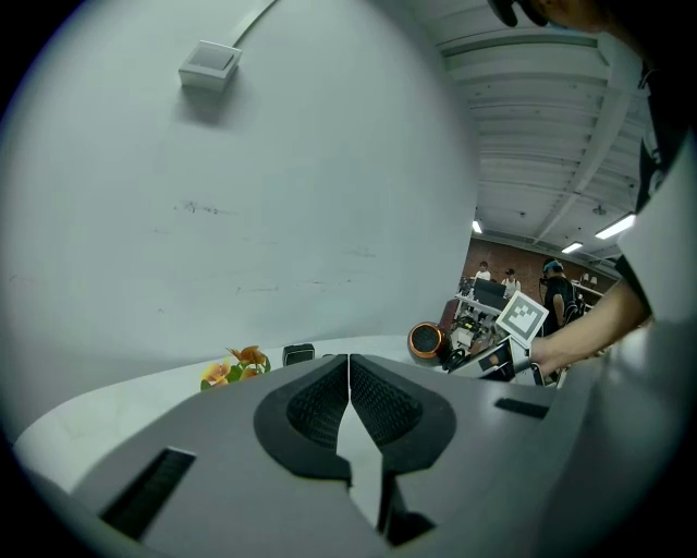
Depth estimate for the spot at [216, 244], please. Tell me briefly. Around 244 mm.
Estimate the distance from the camera to the hair dryer near [425, 341]. Tell me briefly. Maybe 251 mm.
How far from the camera would you say the spot at [243, 293] is? Tell me briefly. Approximately 300 mm.
Depth to the spot at [428, 251], please. Tell me briefly. I'd say 784 mm.
Is the distance from the camera to the spot at [477, 372] smaller than the distance from the camera to the spot at [322, 229]? Yes or no? Yes
